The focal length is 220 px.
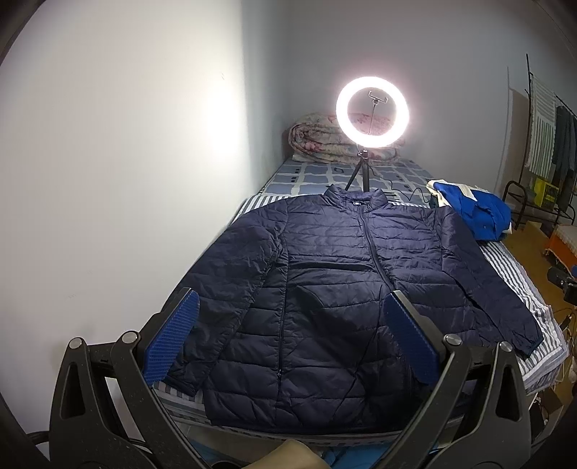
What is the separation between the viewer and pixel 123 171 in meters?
0.293

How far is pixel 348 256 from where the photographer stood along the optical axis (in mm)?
542

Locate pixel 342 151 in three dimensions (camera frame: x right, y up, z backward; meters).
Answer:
(0.343, 0.505, -1.364)

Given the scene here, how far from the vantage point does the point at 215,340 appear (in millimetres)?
342

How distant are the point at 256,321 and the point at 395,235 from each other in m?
0.461

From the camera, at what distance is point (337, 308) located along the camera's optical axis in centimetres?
40.2

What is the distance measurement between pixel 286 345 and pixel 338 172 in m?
1.081

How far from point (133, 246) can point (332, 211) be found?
601 millimetres

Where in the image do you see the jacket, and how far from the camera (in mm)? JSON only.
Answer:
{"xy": [325, 289], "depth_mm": 449}

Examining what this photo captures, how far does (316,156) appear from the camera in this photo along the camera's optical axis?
1400 millimetres

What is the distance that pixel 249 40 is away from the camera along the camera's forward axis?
64.4 centimetres

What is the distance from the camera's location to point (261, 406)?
0.240 metres

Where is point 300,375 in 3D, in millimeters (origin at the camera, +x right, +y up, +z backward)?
(17, -223, -289)

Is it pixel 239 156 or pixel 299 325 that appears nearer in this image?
pixel 299 325

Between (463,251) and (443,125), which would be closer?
(463,251)

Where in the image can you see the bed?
(512, 263)

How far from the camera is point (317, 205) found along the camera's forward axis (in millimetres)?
773

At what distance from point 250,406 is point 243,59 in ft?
3.236

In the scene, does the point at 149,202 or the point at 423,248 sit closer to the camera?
the point at 149,202
